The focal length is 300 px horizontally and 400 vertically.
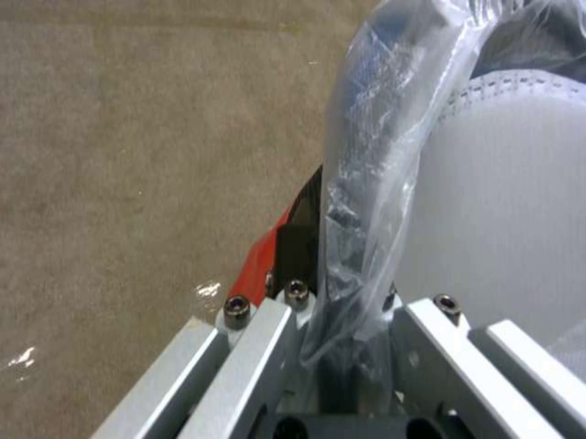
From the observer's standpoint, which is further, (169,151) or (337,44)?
(337,44)

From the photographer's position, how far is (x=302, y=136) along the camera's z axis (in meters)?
0.79

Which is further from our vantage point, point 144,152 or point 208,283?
point 144,152

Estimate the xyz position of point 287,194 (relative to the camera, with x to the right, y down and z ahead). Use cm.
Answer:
(-0.6, -4.1, 68.5)

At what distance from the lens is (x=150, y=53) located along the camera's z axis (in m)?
0.75

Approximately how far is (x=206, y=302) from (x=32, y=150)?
1.280 feet

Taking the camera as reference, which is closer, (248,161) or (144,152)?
(144,152)

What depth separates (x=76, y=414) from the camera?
40.8cm

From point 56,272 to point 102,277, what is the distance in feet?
0.22

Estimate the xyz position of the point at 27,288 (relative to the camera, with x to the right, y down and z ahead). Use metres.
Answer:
(-0.403, 0.082, 0.454)

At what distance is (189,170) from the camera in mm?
635

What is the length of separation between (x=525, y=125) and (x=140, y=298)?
1.726ft

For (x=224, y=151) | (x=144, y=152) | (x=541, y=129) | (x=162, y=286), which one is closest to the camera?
(x=541, y=129)

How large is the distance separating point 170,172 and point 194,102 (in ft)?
0.58

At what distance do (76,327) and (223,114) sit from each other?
45.6cm

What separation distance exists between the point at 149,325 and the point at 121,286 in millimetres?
70

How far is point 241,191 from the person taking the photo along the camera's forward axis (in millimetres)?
652

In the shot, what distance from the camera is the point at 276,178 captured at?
69.8 cm

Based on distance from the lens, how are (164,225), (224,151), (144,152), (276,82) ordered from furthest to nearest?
(276,82)
(224,151)
(144,152)
(164,225)

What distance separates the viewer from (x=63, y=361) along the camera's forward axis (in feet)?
1.41

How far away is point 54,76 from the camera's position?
0.63 meters

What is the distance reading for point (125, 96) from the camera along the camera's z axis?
2.190 feet

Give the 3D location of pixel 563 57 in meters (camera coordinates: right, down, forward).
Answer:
(0.126, -0.055, 0.135)
